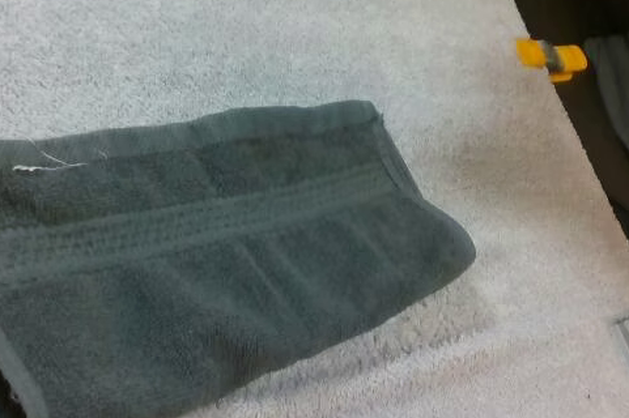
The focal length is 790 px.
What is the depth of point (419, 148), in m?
0.556
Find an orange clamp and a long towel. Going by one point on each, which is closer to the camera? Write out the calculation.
Orange clamp: at (548, 54), depth ≈ 72.3 cm
Long towel: at (186, 255), depth ≈ 37.6 cm
Comparison: 37.6 < 72.3
Closer to the camera: long towel
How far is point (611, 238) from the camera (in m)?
0.659
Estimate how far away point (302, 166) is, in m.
0.472
